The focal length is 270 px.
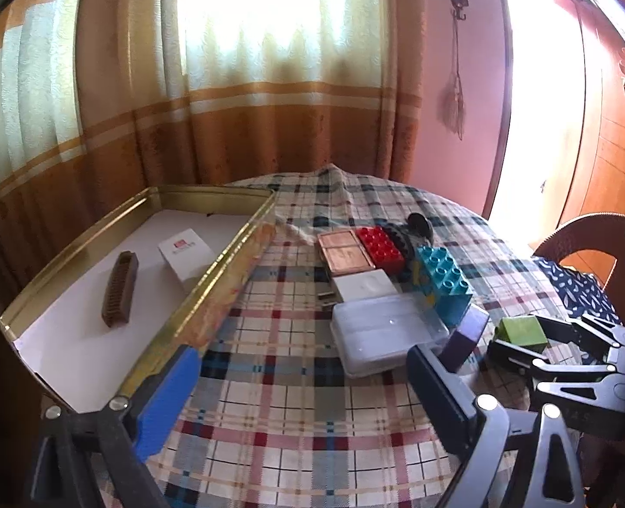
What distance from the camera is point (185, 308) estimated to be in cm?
14.2

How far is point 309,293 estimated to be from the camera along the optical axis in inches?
9.30

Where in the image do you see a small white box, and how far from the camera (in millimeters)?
[364,285], 214 millimeters

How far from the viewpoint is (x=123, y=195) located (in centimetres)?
59.4

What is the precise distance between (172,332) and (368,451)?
133 mm

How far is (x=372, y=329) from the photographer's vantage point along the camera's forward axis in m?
0.17

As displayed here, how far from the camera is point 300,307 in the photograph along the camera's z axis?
22.2 centimetres

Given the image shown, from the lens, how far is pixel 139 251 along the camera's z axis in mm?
266

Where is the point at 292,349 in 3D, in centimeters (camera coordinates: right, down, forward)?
(-1.5, 7.0, 18.6)

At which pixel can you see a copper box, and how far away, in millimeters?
(344,256), 253 millimeters

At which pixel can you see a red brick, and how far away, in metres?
[381,248], 0.265 metres

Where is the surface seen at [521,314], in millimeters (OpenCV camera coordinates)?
(207, 54, 197)

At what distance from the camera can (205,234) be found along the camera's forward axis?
29.4cm

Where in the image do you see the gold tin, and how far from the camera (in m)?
[205,289], 0.165 m

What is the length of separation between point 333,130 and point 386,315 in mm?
646

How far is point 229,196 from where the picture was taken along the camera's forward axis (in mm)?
314

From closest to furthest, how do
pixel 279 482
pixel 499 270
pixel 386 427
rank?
pixel 279 482 → pixel 386 427 → pixel 499 270

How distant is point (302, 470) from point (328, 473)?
1.4 cm

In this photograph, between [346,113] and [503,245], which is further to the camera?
[346,113]

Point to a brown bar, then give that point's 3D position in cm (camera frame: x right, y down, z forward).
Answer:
(120, 289), at (-17.4, 2.9, 19.3)

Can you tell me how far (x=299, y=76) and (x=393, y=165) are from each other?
35.0 centimetres

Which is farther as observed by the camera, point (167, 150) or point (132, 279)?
point (167, 150)

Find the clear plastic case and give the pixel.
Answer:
[386,332]
